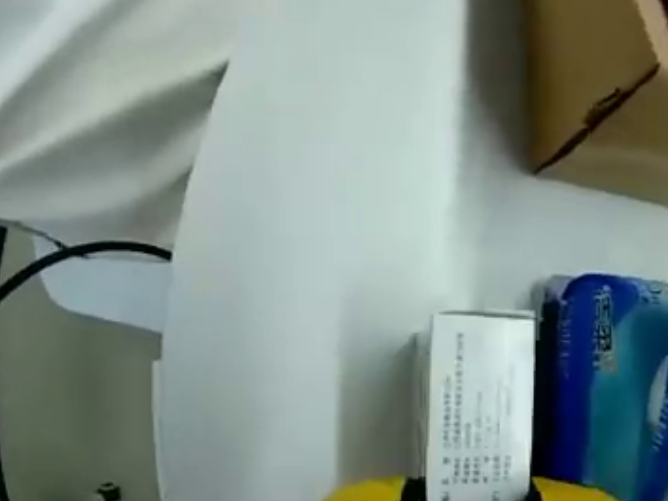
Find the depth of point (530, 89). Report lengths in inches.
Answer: 6.8 inches
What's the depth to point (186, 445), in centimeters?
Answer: 14.7 centimeters
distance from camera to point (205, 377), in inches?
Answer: 6.0 inches
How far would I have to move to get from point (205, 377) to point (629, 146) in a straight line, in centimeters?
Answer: 19.1 centimeters
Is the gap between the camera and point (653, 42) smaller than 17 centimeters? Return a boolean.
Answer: true
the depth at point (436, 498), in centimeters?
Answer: 7.6 centimeters
